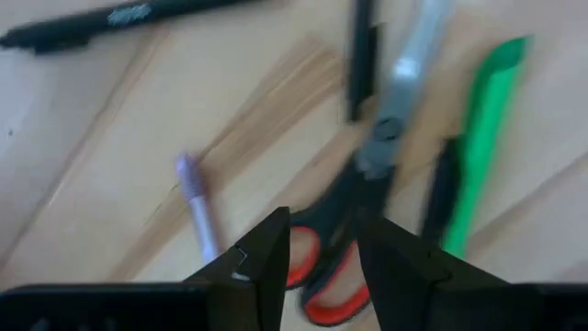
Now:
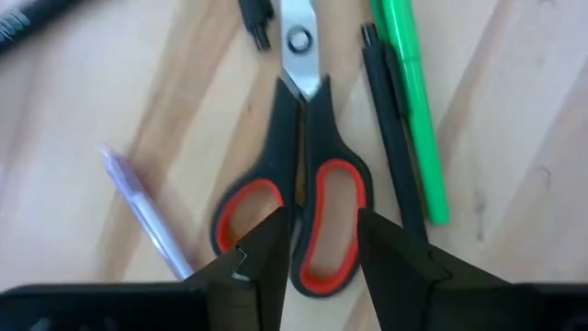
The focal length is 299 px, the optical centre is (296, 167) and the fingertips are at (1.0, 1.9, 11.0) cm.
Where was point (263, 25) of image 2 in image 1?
[358, 102]
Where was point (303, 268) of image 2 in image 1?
[315, 301]
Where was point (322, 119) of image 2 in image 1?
[374, 198]
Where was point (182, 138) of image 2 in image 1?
[250, 162]
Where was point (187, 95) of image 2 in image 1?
[271, 124]
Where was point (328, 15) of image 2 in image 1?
[422, 113]
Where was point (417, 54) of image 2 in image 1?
[482, 181]
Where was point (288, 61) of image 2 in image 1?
[368, 142]
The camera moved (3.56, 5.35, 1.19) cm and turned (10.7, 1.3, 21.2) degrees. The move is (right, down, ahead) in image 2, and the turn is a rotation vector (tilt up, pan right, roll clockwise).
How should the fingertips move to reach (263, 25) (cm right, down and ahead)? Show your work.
Match in image 1: (358, 102)
Lens distortion: small
Without the rotation = (358, 102) rotated by (-10.7, -1.3, -21.2) degrees = (333, 142)
Disparity in y = 142 - 25 = 117 px
Pixels from centre = 142 - 167 = -25 px
Depth = (focal length * move down - pixels from centre * move ahead) / disparity = (299 * 5.35 - (-25) * 1.19) / 117 = (1599.65 - (-29.75)) / 117 = 1629.4 / 117 = 13.9 cm
Right of the camera = (x - centre x) * depth / focal length = (263 - 296) * 13.9 / 299 = -1.5 cm
Down from the camera = (y - centre y) * depth / focal length = (25 - 167) * 13.9 / 299 = -6.6 cm
From the fingertips = (right, down, depth) - fingertips = (-1.5, -6.6, 13.9) - (1.0, 1.9, 11.0) = (-2.5, -8.5, 2.9) cm
Would closing now pinch that exact spot? no
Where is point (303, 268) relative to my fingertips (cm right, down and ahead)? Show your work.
Match in image 1: (315, 301)
Lens distortion: small
Without the rotation = (315, 301) rotated by (-10.7, -1.3, -21.2) degrees = (373, 356)
Disparity in y = 356 - 268 = 88 px
Pixels from centre = 356 - 167 = 189 px
Depth = (focal length * move down - pixels from centre * move ahead) / disparity = (299 * 5.35 - 189 * 1.19) / 88 = (1599.65 - 224.91) / 88 = 1374.74 / 88 = 15.6 cm
Right of the camera = (x - centre x) * depth / focal length = (303 - 296) * 15.6 / 299 = 0.4 cm
Down from the camera = (y - centre y) * depth / focal length = (268 - 167) * 15.6 / 299 = 5.3 cm
From the fingertips = (right, down, depth) - fingertips = (0.4, 5.3, 15.6) - (1.0, 1.9, 11.0) = (-0.6, 3.4, 4.6) cm
Would closing now pinch that exact spot? no
